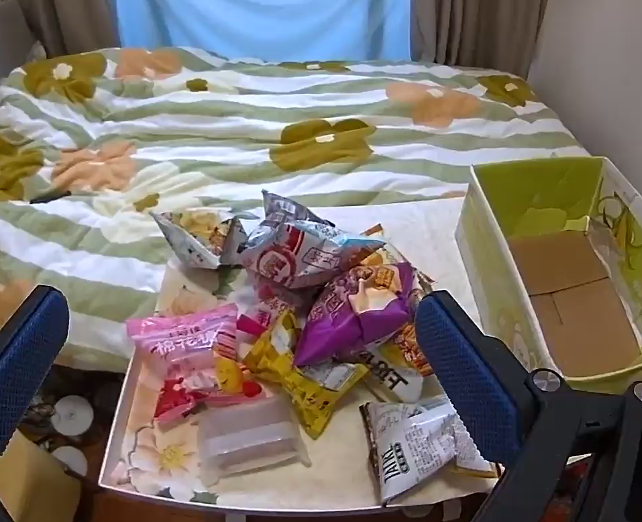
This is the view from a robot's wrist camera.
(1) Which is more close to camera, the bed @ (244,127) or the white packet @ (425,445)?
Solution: The white packet
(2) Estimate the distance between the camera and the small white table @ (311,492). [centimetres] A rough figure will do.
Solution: 35 cm
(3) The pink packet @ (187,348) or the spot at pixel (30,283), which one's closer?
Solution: The pink packet @ (187,348)
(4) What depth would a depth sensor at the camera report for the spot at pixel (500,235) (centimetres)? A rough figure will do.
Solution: 41 cm
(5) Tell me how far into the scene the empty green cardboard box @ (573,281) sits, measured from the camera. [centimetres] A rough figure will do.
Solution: 51 cm
